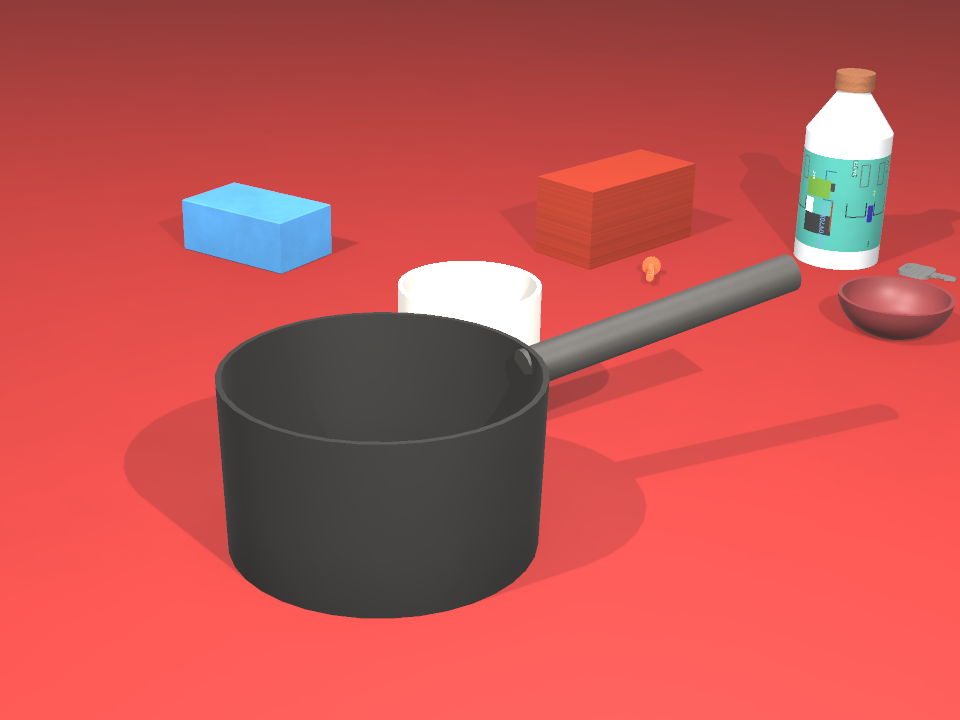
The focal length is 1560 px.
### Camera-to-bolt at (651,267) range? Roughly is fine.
approx. 1209 mm

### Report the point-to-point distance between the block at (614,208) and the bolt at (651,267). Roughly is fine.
approx. 59 mm

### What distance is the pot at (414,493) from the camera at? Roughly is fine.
approx. 731 mm

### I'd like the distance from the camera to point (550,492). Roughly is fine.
approx. 882 mm

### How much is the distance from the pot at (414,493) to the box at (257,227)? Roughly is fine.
approx. 522 mm

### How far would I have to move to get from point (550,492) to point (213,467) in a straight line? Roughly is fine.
approx. 196 mm

